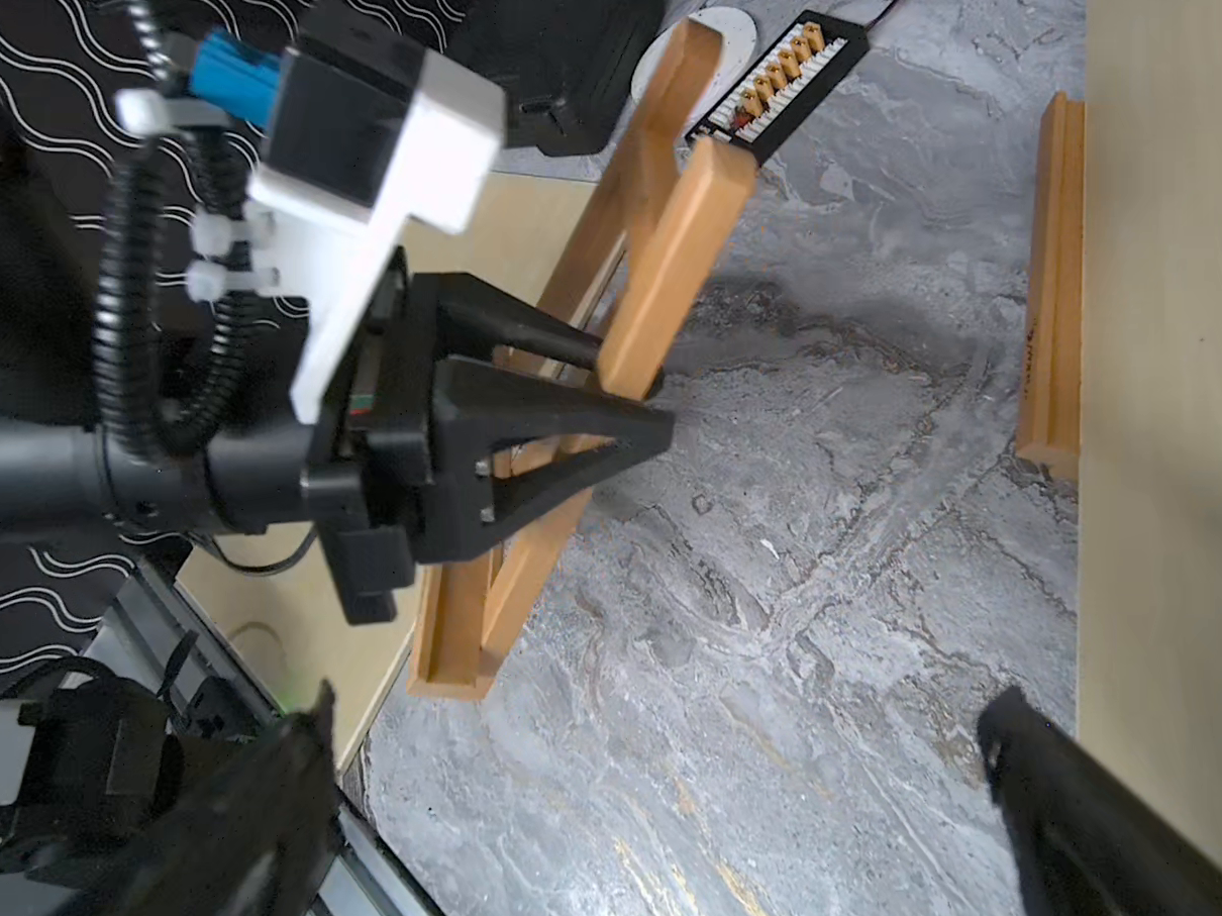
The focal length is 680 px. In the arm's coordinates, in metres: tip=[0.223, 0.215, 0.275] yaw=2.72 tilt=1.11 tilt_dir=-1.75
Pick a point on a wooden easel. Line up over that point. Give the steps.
Wooden easel: pixel (659, 213)
Spot straight below the gripper: (933, 829)
Offset right in the image ≈ -0.030 m
Offset up in the image ≈ 0.162 m
Image right, in the arm's axes = (cos(yaw), sin(yaw)) = (cos(2.72), sin(2.72)) = (-0.912, 0.409)
Image up, in the arm's axes = (-sin(yaw), cos(yaw)) = (-0.409, -0.912)
Move = offset right × image right + offset up × image up = -0.030 × (-0.912, 0.409) + 0.162 × (-0.409, -0.912) = (-0.039, -0.160) m
Target = tip + move = (0.223, 0.215) + (-0.039, -0.160) = (0.184, 0.055) m
Length of the move = √((-0.039)² + (-0.160)²) = 0.165 m
Lined up to begin with (within 0.02 m)? 0.165 ≥ 0.02, so no
